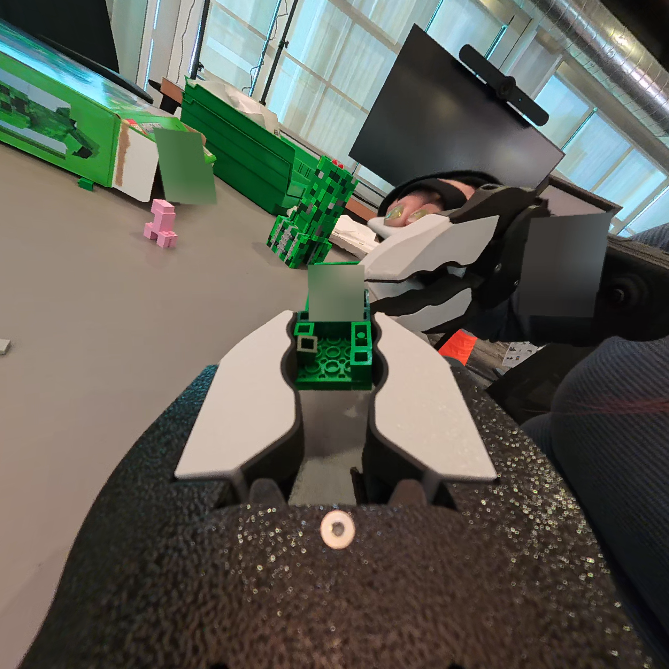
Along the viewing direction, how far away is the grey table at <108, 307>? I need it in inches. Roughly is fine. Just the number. 8
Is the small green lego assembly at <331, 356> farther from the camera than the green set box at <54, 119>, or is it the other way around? green set box
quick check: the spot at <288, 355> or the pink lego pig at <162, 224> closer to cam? spot at <288, 355>
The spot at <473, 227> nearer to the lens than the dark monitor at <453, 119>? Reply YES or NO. YES.
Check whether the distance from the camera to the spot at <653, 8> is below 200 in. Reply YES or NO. YES.
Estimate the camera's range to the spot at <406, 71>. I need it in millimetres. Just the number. 2254
